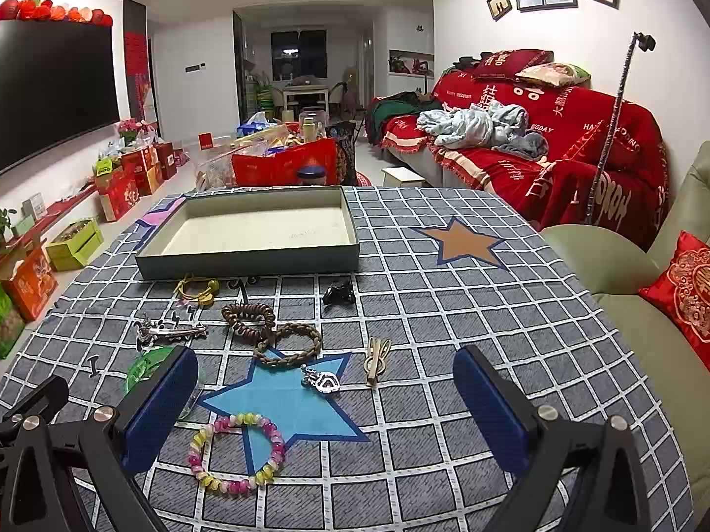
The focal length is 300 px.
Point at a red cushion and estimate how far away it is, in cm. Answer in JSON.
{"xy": [503, 66], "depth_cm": 149.4}
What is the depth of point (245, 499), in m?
0.149
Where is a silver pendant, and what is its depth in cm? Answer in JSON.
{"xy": [322, 381], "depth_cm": 23.2}
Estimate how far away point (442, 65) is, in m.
2.798
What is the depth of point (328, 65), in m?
4.902
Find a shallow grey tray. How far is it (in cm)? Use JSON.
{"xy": [295, 230], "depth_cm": 44.9}
